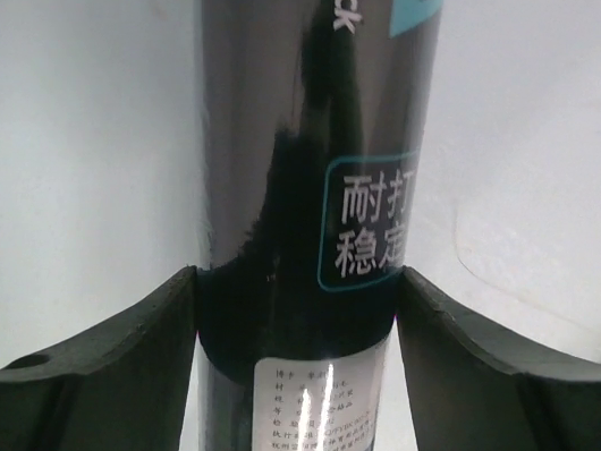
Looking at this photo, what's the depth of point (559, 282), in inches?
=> 9.2 in
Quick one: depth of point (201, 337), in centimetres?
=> 13.2 cm
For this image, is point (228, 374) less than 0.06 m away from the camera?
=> No
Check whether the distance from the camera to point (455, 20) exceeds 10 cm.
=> Yes
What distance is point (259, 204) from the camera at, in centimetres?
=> 10.8 cm
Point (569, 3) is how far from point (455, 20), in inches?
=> 1.8 in
